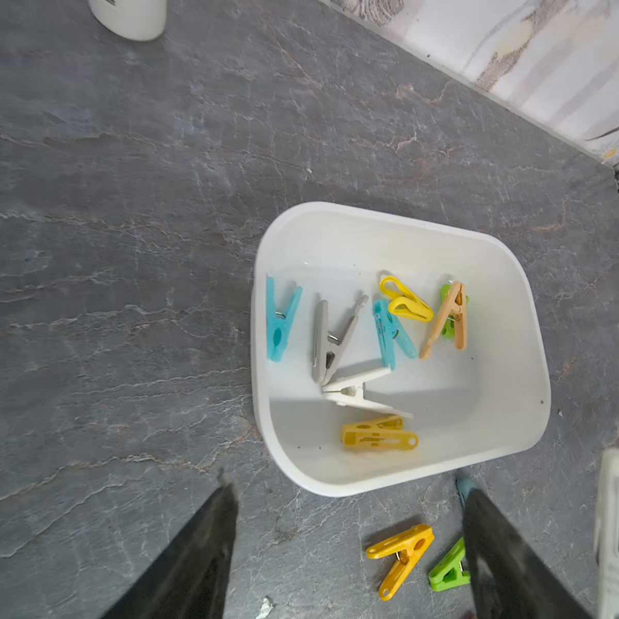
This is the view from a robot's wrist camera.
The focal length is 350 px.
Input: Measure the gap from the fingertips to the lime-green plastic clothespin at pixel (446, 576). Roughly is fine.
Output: ~24 centimeters
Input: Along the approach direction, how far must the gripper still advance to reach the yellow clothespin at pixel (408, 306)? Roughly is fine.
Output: ~19 centimeters
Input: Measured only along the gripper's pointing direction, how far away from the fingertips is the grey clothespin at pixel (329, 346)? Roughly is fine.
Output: ~15 centimeters
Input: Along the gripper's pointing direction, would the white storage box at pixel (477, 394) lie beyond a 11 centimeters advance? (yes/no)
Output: Yes
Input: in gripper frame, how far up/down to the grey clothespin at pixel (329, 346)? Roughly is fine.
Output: 5 centimeters down
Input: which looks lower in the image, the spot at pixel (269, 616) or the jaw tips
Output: The spot at pixel (269, 616)
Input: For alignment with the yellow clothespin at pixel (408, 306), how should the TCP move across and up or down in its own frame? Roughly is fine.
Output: 5 centimeters to the right, 4 centimeters down
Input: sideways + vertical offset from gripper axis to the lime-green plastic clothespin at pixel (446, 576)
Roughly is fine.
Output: 8 centimeters to the right, 21 centimeters down
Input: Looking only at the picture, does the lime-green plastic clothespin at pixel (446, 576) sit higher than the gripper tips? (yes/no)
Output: No
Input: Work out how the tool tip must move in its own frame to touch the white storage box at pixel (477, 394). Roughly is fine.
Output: 12 centimeters to the right, 13 centimeters down, 19 centimeters forward
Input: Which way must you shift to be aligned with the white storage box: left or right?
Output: Right
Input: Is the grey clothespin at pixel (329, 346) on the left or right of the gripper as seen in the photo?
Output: Left
